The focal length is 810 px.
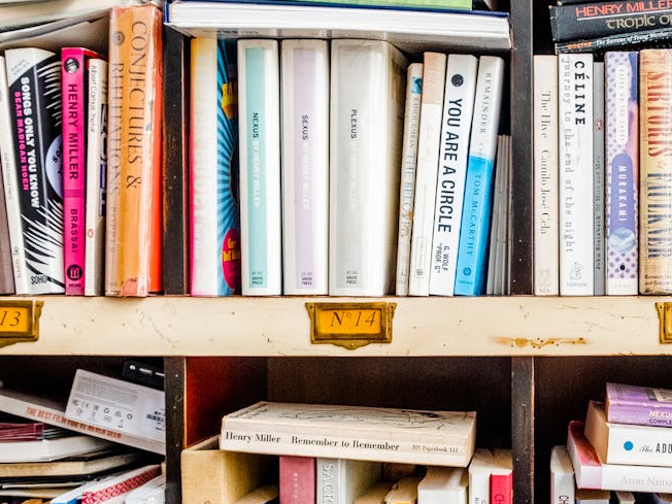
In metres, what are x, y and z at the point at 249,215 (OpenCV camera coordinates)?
(-0.10, -0.04, 1.06)

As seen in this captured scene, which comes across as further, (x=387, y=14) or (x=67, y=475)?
(x=67, y=475)

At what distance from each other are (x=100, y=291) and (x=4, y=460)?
295mm

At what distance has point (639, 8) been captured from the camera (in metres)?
0.97

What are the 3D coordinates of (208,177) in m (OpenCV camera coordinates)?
(-0.15, -0.09, 1.06)

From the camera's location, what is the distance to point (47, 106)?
3.66 feet

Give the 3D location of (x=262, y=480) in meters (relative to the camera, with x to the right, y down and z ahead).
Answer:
(-0.10, 0.33, 1.18)

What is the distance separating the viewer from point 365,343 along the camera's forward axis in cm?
100

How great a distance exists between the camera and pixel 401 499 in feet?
3.26

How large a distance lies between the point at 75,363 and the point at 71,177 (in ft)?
1.49

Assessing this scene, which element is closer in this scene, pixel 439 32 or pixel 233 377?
pixel 439 32

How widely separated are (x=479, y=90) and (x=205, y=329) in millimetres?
454

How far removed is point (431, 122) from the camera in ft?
3.35

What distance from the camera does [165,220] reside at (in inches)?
42.1

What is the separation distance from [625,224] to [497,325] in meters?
0.20

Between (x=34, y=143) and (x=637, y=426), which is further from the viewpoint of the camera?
(x=34, y=143)

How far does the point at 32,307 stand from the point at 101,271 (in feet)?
0.29

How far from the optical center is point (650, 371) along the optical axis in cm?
124

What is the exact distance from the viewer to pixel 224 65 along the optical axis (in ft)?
3.52

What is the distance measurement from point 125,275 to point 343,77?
361 millimetres

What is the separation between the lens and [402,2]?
99 centimetres
